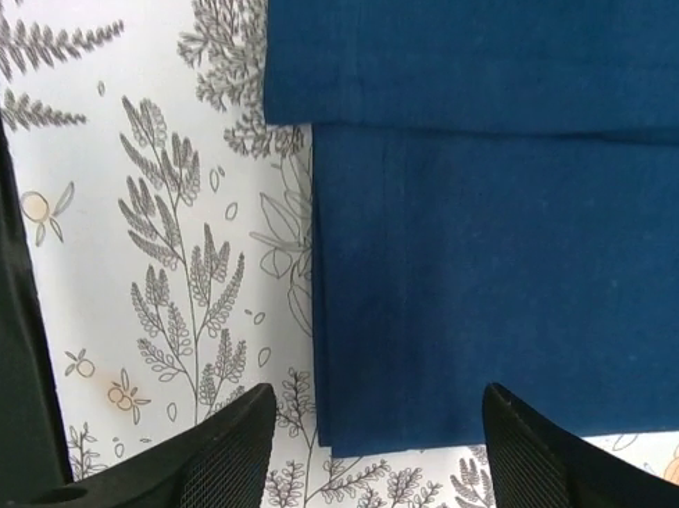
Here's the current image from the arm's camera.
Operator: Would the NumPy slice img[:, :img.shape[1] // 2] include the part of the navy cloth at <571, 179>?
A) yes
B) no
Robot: B
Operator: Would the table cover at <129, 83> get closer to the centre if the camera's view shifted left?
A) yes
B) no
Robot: A
